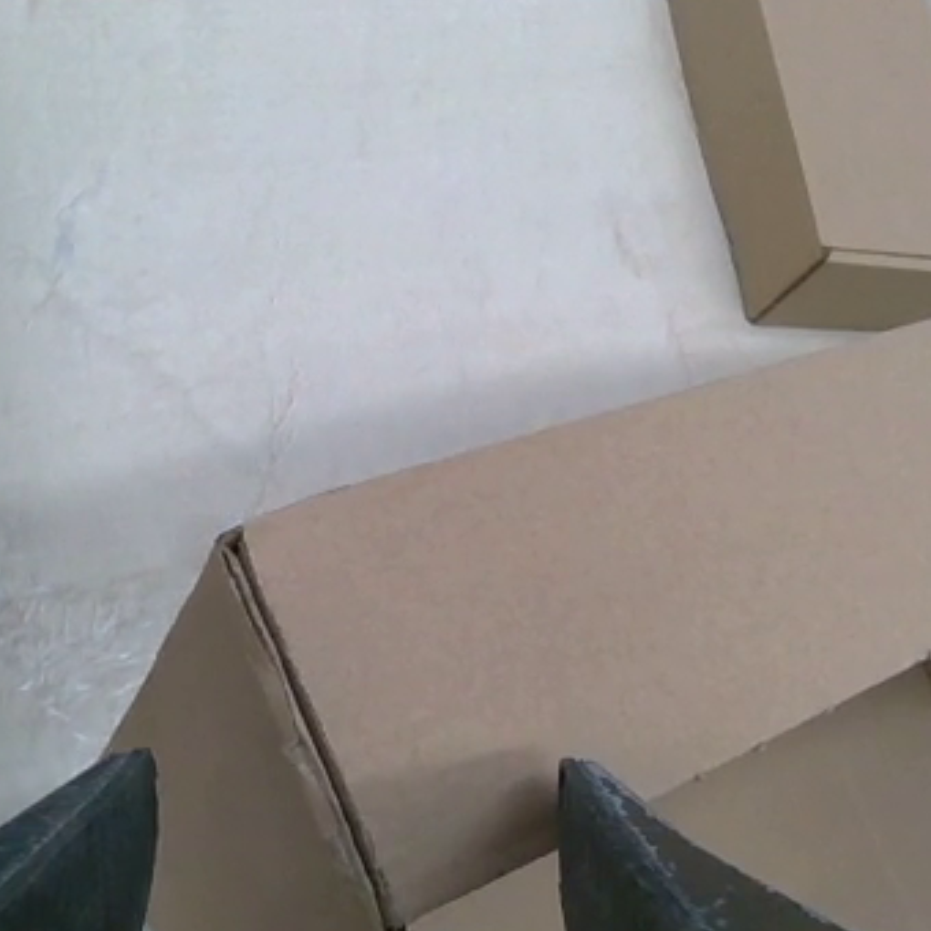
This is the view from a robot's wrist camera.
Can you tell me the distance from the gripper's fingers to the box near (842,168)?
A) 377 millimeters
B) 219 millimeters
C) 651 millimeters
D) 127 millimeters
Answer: A
